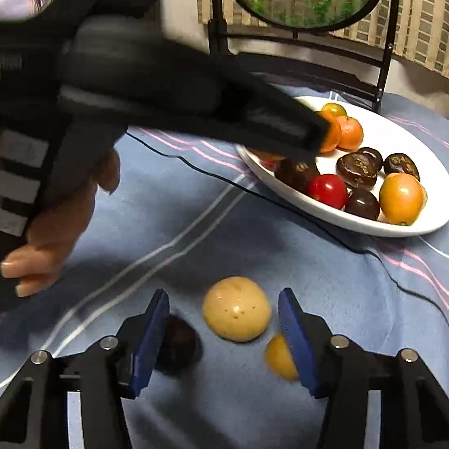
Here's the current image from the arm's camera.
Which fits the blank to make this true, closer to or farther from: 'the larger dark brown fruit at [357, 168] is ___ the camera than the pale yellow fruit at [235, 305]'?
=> farther from
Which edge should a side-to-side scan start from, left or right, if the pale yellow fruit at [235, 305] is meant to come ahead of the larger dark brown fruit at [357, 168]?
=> left
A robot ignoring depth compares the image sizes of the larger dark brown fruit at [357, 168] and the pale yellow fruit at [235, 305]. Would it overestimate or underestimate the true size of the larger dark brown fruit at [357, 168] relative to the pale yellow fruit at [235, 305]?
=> underestimate
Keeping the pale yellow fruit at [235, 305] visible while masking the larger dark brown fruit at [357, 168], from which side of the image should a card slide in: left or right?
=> right
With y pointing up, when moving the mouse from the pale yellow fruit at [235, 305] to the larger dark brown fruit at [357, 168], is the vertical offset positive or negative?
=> positive
